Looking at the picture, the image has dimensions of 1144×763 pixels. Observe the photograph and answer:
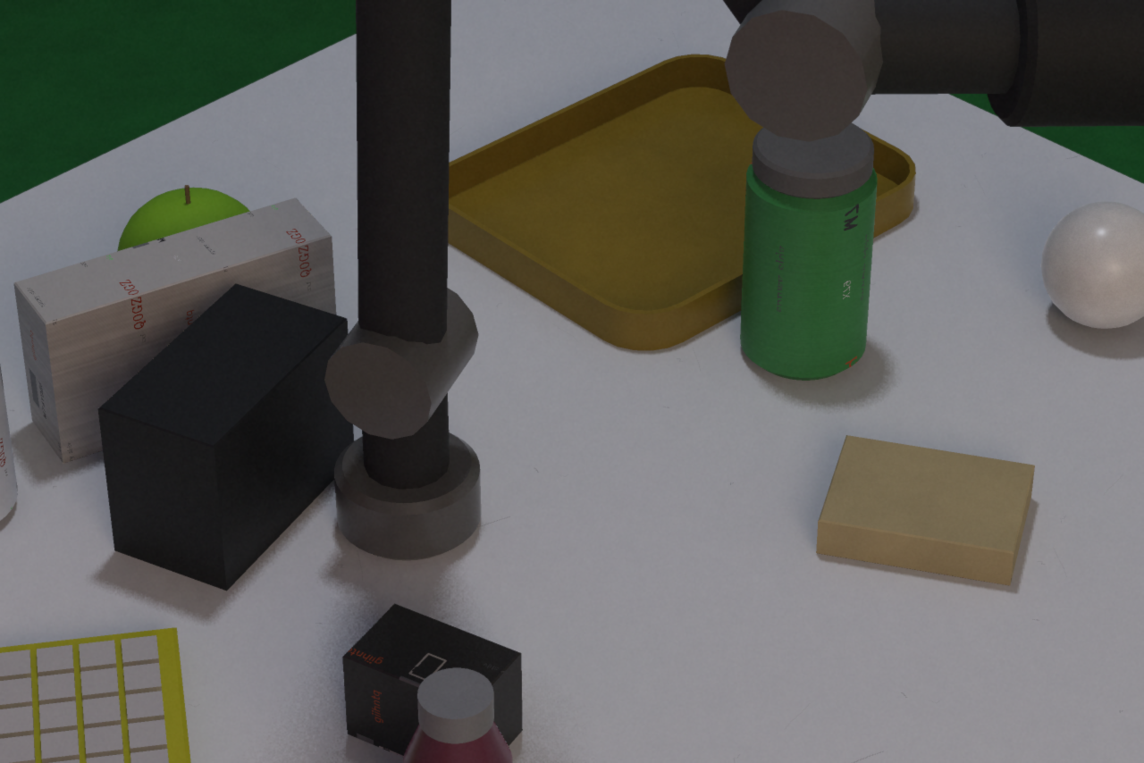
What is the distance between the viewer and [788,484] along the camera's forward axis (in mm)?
1493

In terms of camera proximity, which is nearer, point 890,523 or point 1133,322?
point 890,523

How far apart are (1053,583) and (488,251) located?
381mm

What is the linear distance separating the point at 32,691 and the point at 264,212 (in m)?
0.302

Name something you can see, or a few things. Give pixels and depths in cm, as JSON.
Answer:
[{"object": "box", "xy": [926, 509], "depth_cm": 144.3}, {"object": "ball", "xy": [1097, 264], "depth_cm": 155.6}]

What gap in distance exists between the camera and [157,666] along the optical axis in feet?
4.459

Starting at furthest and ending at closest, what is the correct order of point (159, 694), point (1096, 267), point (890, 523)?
point (1096, 267), point (890, 523), point (159, 694)

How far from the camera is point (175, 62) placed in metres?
3.133

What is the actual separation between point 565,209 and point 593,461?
0.226m

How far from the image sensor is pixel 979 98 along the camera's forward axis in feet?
10.080

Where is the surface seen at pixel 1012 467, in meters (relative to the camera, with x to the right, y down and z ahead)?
(0.213, 0.042, 1.469)

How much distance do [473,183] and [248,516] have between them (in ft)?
1.132

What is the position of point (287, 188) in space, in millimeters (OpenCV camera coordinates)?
(-161, -109, 1712)

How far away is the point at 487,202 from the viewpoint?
5.559ft

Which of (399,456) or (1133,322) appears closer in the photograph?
(399,456)

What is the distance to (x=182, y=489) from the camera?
55.21 inches

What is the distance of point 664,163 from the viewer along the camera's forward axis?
1727 mm

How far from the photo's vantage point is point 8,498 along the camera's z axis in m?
1.463
